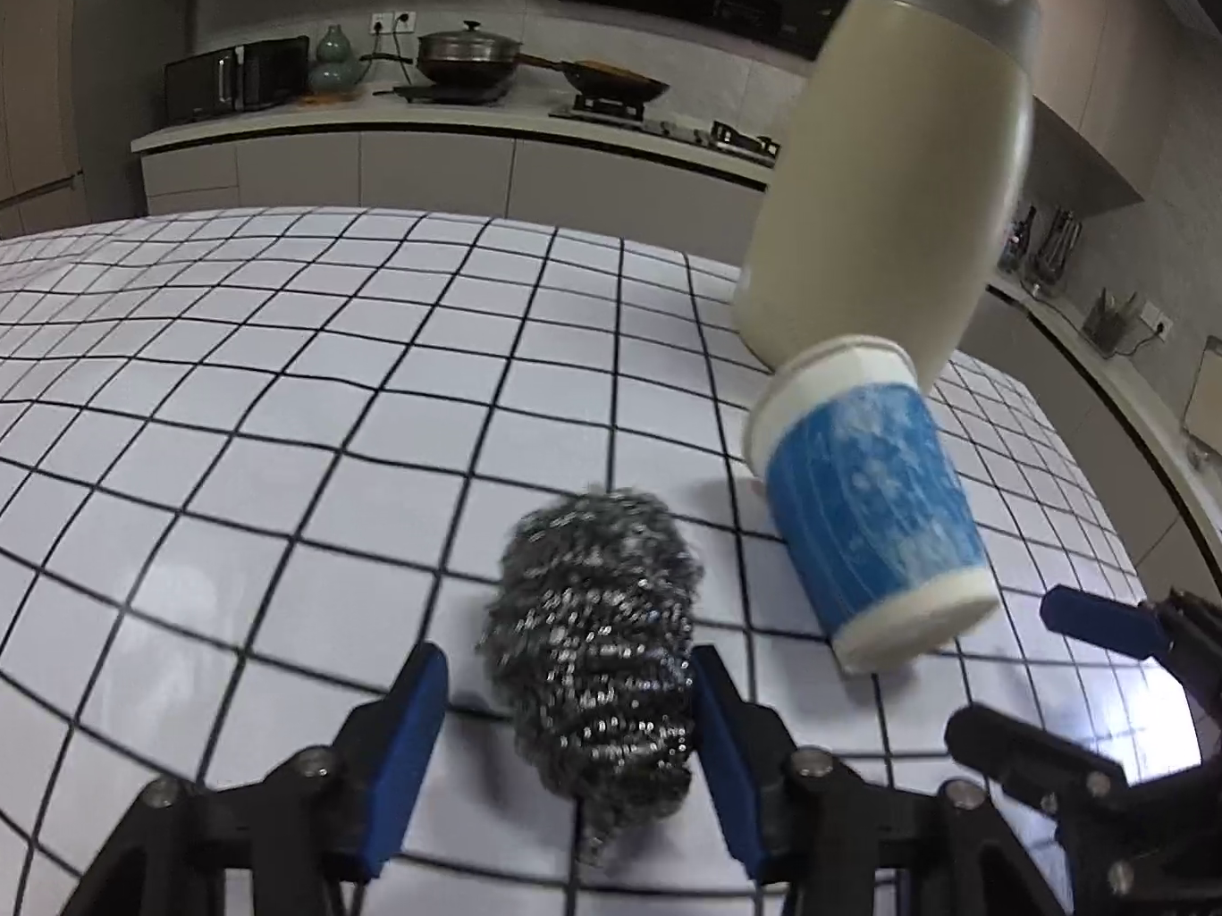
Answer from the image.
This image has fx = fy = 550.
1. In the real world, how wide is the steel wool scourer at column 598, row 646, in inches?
~1.7 inches
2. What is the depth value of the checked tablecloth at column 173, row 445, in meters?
~0.168 meters
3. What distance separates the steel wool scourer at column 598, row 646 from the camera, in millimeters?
~104 millimeters
